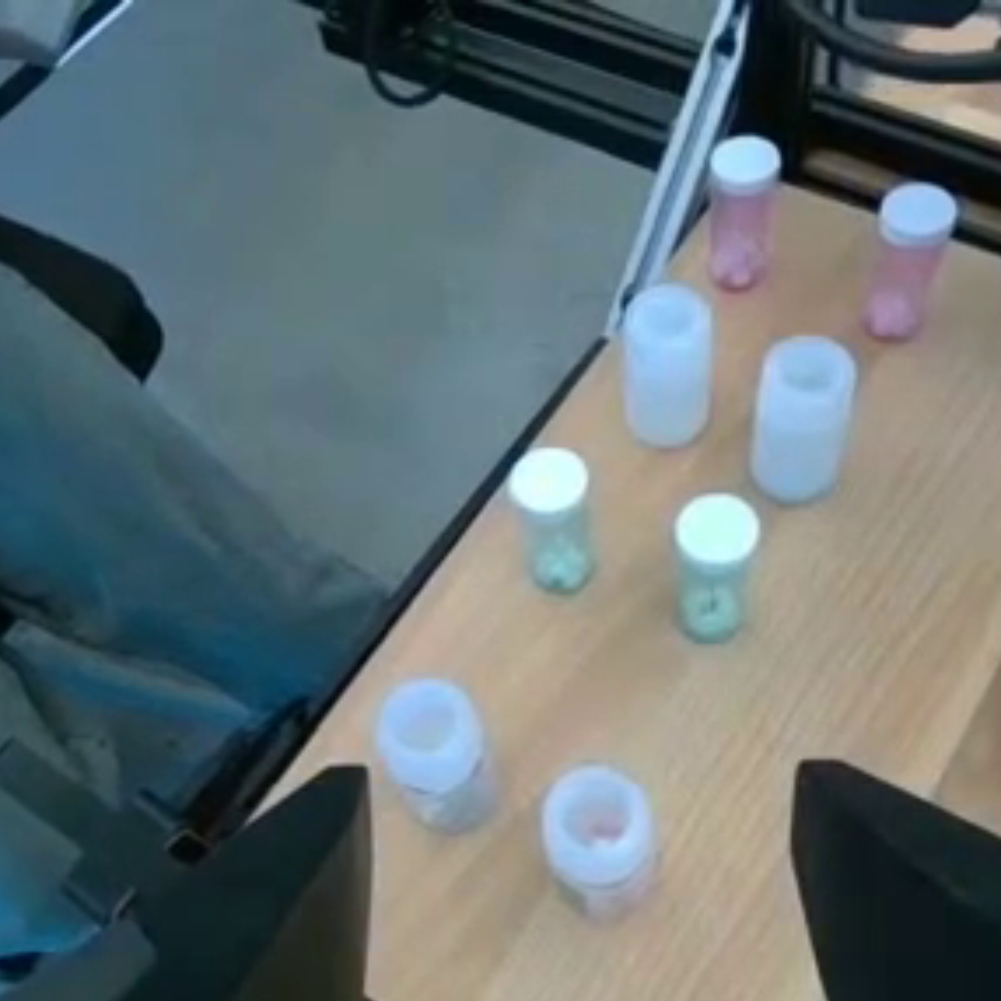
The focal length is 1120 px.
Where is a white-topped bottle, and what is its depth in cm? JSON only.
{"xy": [603, 841], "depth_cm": 33.5}
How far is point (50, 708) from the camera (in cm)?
82.5
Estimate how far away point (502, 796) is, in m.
0.402
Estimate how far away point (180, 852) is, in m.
0.406
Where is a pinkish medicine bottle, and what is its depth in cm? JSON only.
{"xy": [743, 169], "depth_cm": 45.1}
